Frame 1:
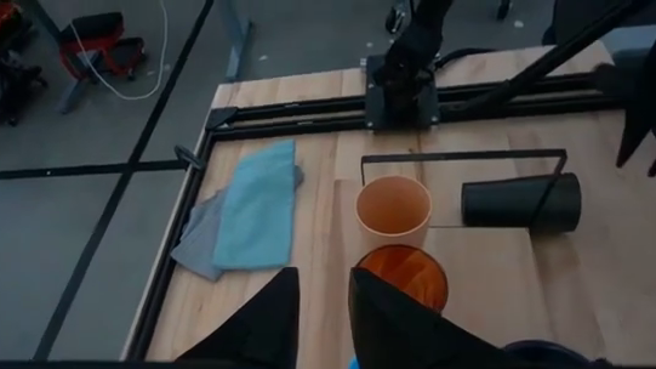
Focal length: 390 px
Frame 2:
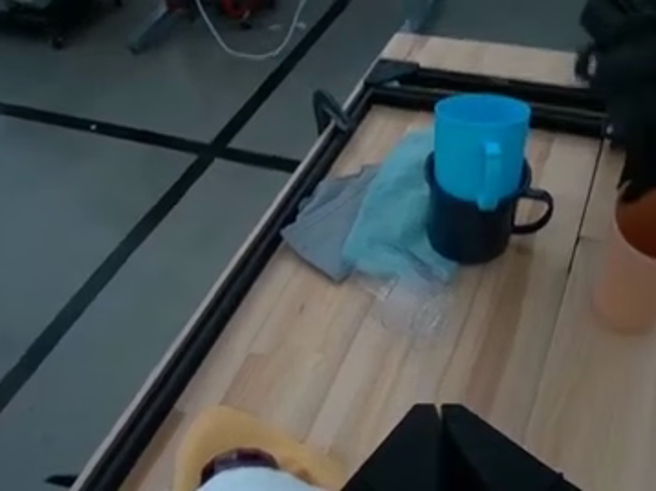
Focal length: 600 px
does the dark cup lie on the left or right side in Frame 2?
right
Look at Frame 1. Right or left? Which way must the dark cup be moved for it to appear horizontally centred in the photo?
left
